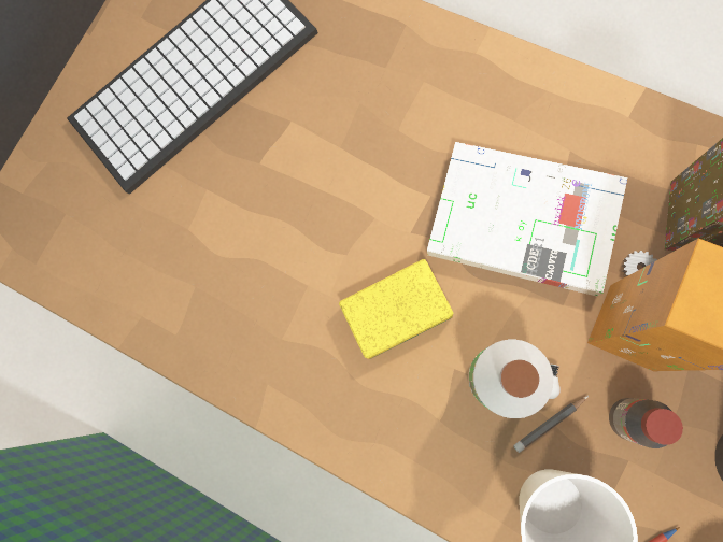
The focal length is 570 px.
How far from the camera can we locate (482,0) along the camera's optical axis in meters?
1.37

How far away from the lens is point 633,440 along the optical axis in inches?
20.51

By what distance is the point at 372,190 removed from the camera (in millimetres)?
651

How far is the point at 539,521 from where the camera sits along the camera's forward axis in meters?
0.56

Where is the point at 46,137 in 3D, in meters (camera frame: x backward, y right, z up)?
(-0.722, -0.395, 0.168)

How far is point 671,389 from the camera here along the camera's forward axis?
0.57m

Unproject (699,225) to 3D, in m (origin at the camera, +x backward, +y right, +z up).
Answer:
(-0.514, 0.310, 0.042)

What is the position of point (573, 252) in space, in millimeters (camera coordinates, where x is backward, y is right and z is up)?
(-585, 221, 20)

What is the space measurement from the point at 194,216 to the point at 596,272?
45.4 centimetres

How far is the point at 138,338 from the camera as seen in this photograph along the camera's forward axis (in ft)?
2.16

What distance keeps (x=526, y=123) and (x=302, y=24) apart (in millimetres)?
291

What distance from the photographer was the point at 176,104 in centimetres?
68.6

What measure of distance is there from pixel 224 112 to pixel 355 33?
18.6 cm

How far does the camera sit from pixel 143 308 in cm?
66.3

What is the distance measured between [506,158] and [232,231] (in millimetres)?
320

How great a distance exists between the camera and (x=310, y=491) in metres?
1.22
